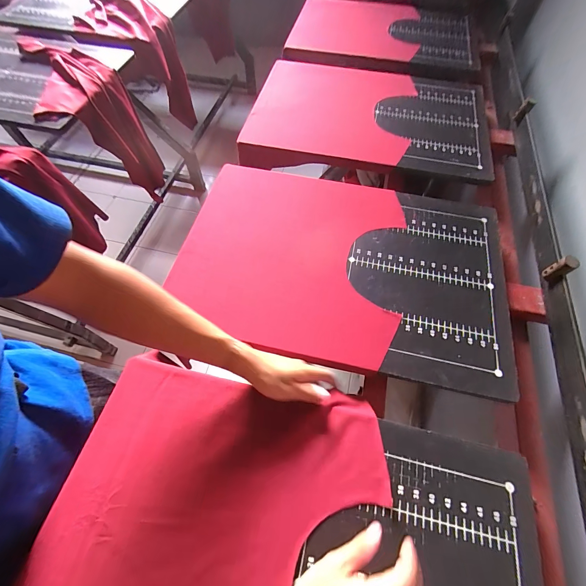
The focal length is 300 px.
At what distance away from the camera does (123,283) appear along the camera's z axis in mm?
352

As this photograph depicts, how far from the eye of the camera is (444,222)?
615mm

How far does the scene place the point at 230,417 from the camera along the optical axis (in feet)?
1.43

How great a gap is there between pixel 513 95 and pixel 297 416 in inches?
39.70

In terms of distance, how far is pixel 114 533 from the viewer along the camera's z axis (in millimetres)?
372

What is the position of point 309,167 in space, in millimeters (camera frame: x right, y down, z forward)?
(41, -315, 759)

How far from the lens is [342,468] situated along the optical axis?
0.41 meters

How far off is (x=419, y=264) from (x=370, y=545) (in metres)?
0.43

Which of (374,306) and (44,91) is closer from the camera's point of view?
(374,306)

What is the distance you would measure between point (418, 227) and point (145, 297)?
514mm

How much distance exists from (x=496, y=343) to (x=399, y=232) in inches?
10.30

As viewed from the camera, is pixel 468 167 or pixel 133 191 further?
pixel 133 191

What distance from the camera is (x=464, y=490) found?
39.7cm

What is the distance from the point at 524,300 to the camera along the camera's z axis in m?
0.55

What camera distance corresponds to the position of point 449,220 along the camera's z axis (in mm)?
617

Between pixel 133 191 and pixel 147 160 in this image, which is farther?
pixel 133 191

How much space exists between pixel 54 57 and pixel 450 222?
4.124 feet

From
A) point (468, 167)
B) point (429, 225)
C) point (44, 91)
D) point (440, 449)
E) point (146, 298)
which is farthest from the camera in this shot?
point (44, 91)

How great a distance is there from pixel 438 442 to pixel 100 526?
0.45 meters

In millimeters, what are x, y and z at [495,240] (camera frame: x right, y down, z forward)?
(400, -104, 596)

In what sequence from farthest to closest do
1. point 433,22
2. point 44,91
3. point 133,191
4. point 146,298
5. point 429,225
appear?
point 133,191 → point 433,22 → point 44,91 → point 429,225 → point 146,298

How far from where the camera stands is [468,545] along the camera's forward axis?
1.209 feet

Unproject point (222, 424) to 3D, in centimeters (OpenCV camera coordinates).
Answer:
(-10.1, 18.8, 43.1)
